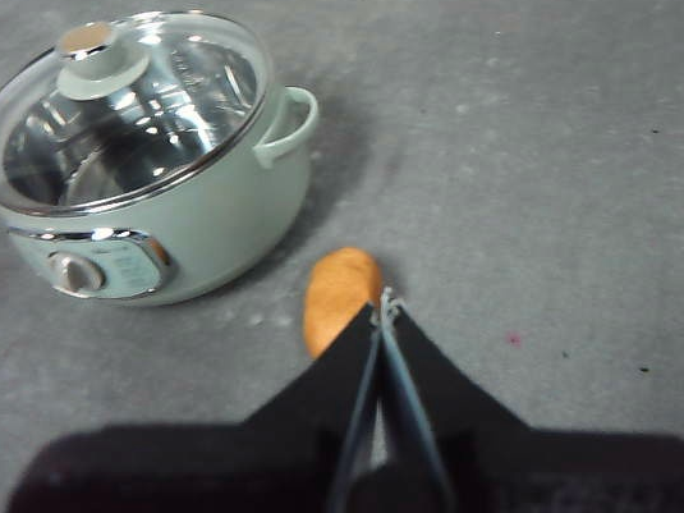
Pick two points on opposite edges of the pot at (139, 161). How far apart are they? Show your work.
Real size ~ 23.6 cm
Edges: (27, 261), (267, 57)
Size in pixels = sqrt((267 - 27)**2 + (261 - 57)**2) = 315 px
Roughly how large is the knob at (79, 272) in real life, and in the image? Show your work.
Real size ~ 3.4 cm
Edges: (53, 272), (102, 272)
Size in pixels = 102 - 53 = 49 px
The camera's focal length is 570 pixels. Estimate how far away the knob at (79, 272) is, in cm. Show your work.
Depth = focal length * real size / size in pixels = 570 * 3.4 / 49 = 39.6 cm
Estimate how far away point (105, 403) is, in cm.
43.7
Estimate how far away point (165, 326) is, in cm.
47.5
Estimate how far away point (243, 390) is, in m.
0.430
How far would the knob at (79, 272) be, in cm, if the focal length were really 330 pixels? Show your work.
Depth = focal length * real size / size in pixels = 330 * 3.4 / 49 = 22.9 cm
